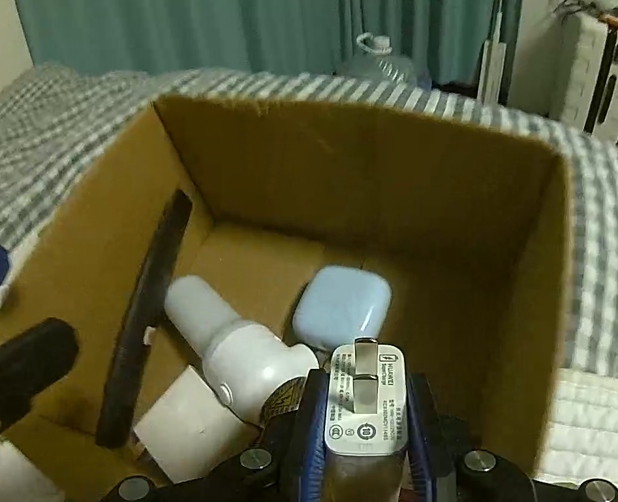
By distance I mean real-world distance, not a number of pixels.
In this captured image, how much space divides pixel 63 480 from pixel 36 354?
0.211 feet

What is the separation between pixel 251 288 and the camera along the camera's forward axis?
251 millimetres

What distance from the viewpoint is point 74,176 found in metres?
0.349

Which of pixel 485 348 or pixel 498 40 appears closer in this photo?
pixel 485 348

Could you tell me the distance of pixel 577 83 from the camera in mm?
1154

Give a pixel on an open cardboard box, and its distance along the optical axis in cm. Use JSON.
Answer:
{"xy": [367, 166], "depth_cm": 19.4}

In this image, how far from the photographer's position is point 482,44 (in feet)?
5.482

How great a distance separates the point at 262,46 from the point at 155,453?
159.7cm

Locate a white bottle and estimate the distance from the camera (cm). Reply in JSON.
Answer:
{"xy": [230, 343], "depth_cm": 18.8}

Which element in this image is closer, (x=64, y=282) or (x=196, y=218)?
(x=64, y=282)

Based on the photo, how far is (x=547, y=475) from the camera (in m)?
0.155

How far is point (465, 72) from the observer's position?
182.4cm

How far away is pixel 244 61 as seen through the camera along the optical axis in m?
1.419

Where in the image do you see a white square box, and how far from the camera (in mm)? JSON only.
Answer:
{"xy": [187, 434], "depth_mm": 179}

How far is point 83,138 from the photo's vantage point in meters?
0.411

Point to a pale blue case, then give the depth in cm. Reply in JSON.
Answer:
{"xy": [344, 307], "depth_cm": 20.9}

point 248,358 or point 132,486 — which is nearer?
point 132,486

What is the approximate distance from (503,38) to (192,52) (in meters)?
1.413

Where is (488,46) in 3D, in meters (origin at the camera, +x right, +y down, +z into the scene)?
(0.835, -1.024, 1.645)

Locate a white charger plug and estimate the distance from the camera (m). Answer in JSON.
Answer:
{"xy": [363, 401], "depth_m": 0.100}

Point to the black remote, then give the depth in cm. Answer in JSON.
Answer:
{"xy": [145, 323], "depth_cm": 21.7}

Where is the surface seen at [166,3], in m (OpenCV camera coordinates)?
(-0.468, -0.767, 1.027)

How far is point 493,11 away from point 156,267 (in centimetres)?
197.8
